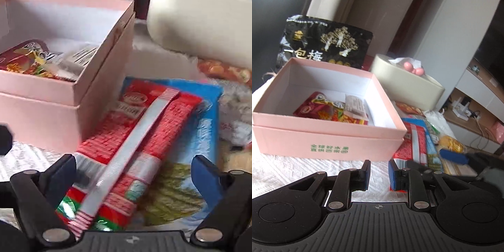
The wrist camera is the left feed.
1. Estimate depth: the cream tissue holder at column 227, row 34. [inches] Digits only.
11.4
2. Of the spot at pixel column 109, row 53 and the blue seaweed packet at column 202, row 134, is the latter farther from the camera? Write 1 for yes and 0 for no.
0
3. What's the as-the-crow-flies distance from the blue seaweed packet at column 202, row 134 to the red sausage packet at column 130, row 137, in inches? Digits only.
2.1
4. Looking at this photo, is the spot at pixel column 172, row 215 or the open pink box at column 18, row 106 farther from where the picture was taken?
open pink box at column 18, row 106
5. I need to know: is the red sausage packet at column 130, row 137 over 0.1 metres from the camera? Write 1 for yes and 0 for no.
1
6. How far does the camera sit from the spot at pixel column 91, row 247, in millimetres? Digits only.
57
